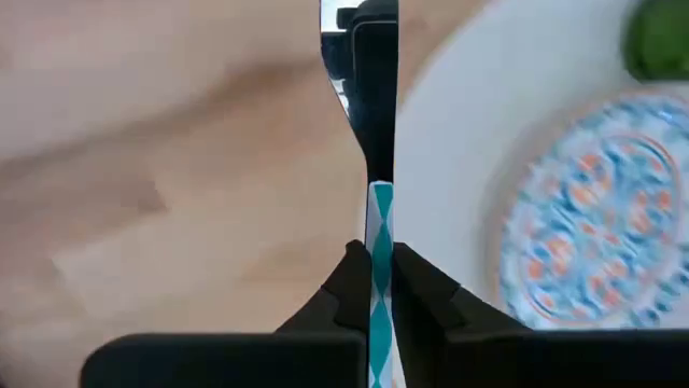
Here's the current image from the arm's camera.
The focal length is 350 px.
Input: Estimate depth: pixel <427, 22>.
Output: 0.202 m.
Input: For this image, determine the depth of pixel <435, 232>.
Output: 0.233 m.
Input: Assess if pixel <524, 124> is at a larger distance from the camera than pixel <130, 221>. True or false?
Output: True.
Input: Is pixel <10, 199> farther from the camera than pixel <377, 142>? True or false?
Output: True.
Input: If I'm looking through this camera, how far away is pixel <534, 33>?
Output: 0.217 m.
